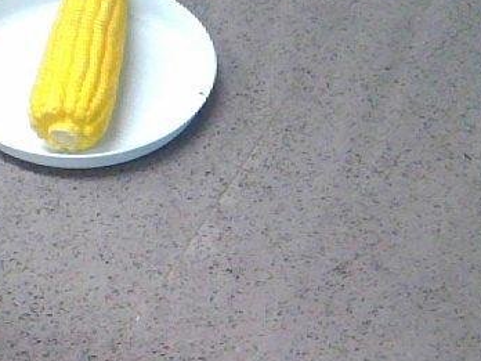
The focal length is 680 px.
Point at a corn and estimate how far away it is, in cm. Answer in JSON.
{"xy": [76, 87], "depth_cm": 40.2}
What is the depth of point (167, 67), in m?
0.479
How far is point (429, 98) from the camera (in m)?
0.475
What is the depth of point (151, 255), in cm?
39.1
